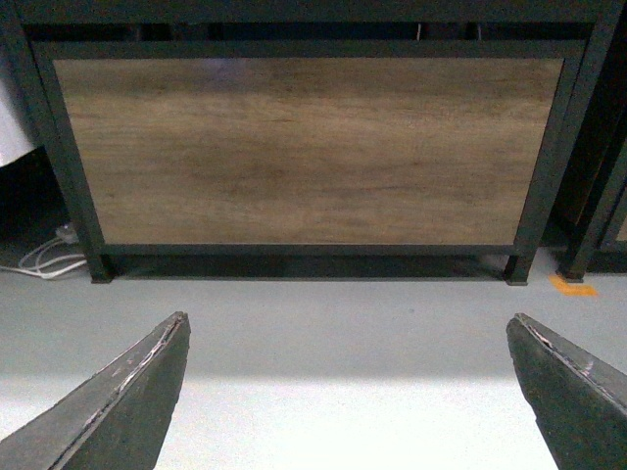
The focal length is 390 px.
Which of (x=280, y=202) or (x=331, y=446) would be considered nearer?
(x=331, y=446)

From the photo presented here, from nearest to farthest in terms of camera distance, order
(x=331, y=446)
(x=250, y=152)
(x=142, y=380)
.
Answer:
(x=142, y=380)
(x=331, y=446)
(x=250, y=152)

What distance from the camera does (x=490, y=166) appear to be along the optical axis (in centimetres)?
78.4

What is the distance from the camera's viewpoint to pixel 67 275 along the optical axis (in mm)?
997

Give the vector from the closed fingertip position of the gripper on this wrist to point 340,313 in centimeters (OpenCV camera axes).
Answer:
(5.1, 14.0, 75.6)

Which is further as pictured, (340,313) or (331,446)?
(340,313)

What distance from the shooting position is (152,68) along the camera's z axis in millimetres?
690

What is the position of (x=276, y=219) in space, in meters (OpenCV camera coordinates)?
(-0.080, -0.043, 0.849)

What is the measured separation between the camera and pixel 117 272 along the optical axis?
1.002 m

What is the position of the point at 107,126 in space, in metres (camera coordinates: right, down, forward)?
(-0.397, -0.217, 0.744)

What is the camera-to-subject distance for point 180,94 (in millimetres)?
712

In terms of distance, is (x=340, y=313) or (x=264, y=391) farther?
(x=340, y=313)

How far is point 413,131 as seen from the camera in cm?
74.6

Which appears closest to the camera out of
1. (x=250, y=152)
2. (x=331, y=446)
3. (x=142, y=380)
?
(x=142, y=380)

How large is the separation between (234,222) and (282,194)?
0.422 ft

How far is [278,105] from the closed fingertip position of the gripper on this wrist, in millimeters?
682

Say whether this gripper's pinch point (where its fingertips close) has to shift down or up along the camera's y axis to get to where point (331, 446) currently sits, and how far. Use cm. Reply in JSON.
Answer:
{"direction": "down", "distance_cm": 30.5}

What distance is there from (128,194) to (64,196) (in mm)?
144

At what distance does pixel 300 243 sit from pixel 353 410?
1.217 ft

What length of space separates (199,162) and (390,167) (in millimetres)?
383

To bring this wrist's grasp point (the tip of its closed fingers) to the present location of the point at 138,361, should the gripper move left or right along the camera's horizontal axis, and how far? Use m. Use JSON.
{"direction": "left", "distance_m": 0.043}

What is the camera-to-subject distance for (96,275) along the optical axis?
0.949 m

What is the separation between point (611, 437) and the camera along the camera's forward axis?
69 mm

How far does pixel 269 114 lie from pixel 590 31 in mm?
576

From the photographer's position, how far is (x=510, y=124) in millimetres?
741

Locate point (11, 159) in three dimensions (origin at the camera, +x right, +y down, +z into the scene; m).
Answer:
(-0.624, -0.166, 0.797)

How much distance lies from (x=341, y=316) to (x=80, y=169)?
2.045 ft
